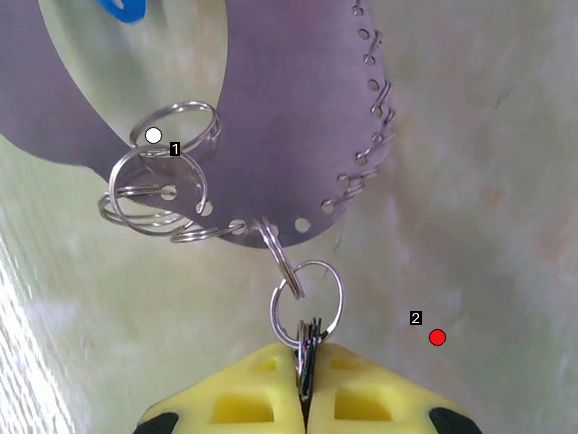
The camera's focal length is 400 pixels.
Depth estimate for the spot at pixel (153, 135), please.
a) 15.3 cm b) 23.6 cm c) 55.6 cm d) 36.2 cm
a

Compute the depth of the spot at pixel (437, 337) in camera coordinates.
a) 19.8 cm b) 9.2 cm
a

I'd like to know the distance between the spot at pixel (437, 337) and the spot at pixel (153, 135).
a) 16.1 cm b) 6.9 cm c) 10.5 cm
a

